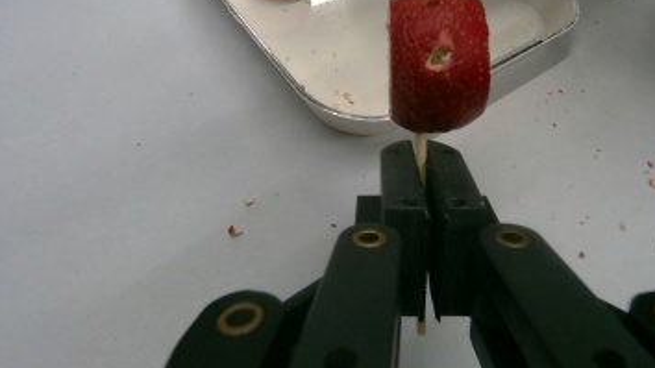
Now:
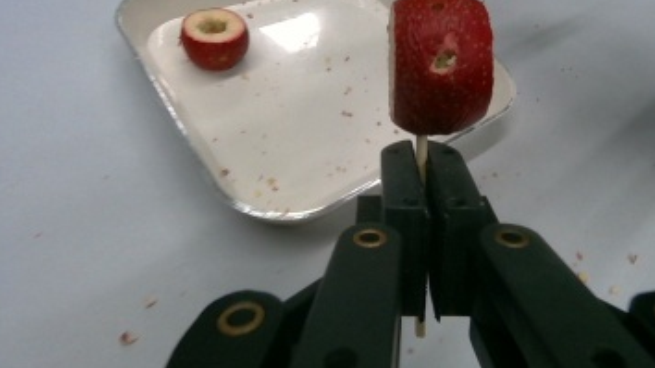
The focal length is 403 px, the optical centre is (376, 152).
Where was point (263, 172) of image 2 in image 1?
[337, 88]
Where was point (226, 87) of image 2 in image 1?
[291, 11]
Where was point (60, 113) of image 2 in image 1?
[139, 38]
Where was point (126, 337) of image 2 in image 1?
[233, 230]
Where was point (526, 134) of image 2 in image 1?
[588, 52]
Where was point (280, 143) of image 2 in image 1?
[350, 61]
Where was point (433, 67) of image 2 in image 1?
moved
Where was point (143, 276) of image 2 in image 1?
[239, 179]
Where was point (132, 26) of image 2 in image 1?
out of view
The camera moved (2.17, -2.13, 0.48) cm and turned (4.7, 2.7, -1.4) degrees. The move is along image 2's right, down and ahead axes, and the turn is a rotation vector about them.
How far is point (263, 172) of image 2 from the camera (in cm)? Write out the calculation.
In image 1: (337, 88)
Lens distortion: small
Without the rotation = (337, 88) rotated by (-4.7, -2.7, 1.4) degrees = (319, 120)
Shift in x = 319 − 263 = 56 px
Pixels from centre = 319 − 376 = -57 px
Depth = (focal length × move right − pixels from centre × move ahead) / shift = (403 × 2.17 − (-57) × 0.48) / 56 = (874.51 − (-27.36)) / 56 = 901.87 / 56 = 16.1 cm
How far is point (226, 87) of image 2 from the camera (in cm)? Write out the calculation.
In image 1: (291, 11)
Lens distortion: small
Without the rotation = (291, 11) rotated by (-4.7, -2.7, 1.4) degrees = (276, 44)
Shift in x = 276 − 226 = 50 px
Pixels from centre = 276 − 376 = -100 px
Depth = (focal length × move right − pixels from centre × move ahead) / shift = (403 × 2.17 − (-100) × 0.48) / 50 = (874.51 − (-48)) / 50 = 922.51 / 50 = 18.5 cm
